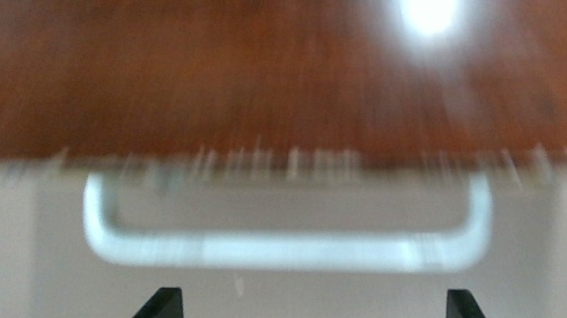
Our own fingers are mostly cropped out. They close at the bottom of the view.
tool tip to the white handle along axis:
15 mm
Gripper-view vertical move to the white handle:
Up
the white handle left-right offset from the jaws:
Right by 54 mm
